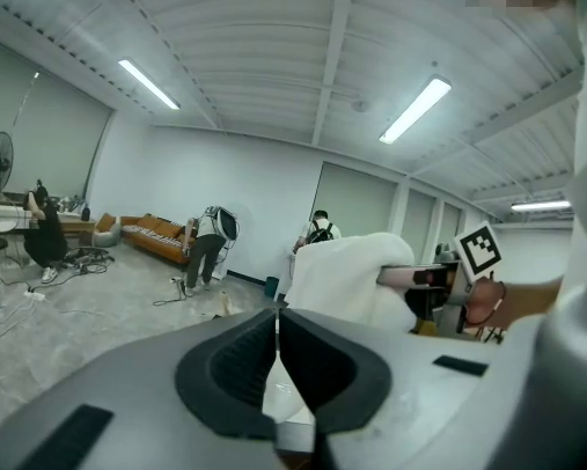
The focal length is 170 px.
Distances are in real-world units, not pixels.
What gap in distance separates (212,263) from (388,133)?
9.199ft

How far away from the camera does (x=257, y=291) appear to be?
2.914 m

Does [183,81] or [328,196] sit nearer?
[183,81]

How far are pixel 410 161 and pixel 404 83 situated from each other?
187.5 cm

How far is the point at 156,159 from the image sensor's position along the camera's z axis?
3041 millimetres

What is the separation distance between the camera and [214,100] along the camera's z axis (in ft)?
7.331

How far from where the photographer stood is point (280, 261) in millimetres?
3217

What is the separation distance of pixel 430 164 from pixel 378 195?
1.110 metres

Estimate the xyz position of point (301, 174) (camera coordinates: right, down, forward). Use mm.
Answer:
(164, -1133, 3145)

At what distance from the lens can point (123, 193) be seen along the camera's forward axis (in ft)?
9.274

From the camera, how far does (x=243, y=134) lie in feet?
10.035

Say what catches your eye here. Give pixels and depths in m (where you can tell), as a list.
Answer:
- sofa [151,236]: 2.579 m
- ribbed ceiling [248,27]

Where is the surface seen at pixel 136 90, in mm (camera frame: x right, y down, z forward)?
(-2921, -2704, 1864)

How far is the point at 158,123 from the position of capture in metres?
2.864

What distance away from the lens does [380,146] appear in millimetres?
2665

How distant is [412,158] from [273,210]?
2714 millimetres
